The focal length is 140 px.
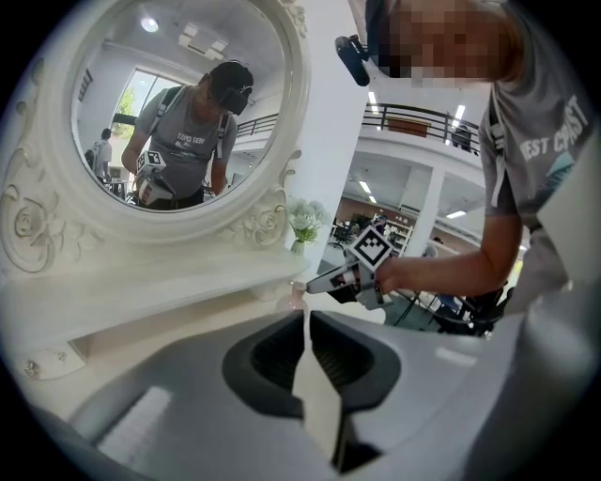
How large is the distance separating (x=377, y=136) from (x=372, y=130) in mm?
207

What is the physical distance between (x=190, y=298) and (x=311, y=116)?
22.51 inches

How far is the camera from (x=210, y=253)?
0.978ft

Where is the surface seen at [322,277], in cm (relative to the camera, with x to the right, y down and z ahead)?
(4.2, 7.4, 28.6)

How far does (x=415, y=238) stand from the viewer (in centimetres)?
197.8

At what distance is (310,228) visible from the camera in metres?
0.464

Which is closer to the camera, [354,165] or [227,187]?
[227,187]

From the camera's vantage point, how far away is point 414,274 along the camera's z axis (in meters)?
0.240

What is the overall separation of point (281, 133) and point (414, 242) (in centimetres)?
255.5

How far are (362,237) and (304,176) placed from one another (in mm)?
326

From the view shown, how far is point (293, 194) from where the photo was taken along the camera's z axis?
460 millimetres

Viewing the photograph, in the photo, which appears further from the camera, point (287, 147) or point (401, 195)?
point (401, 195)

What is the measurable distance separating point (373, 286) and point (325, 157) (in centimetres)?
53.8

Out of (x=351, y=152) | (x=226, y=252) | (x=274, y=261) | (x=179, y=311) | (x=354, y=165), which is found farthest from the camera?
(x=354, y=165)

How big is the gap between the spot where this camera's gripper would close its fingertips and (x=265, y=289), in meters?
0.260

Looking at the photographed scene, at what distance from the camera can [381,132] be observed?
2142 millimetres

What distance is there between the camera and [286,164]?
0.368 metres

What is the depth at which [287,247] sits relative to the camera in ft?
1.716

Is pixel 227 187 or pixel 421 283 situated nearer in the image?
pixel 421 283

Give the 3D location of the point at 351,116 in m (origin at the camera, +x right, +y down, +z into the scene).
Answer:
(0.280, -0.708, 0.621)

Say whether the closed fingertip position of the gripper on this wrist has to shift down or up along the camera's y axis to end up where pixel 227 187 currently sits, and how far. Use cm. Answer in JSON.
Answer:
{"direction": "up", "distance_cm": 18.0}

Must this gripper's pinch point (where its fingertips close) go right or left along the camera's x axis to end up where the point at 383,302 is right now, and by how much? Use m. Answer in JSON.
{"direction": "right", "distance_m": 0.156}

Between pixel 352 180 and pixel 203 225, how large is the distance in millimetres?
4744

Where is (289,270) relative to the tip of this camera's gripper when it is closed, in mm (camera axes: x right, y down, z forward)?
(-42, 23, 268)

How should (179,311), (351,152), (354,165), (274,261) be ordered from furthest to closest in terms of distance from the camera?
(354,165)
(351,152)
(274,261)
(179,311)

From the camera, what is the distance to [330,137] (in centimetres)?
51.3

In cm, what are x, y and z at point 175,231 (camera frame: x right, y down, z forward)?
(-23.1, -1.9, 20.6)
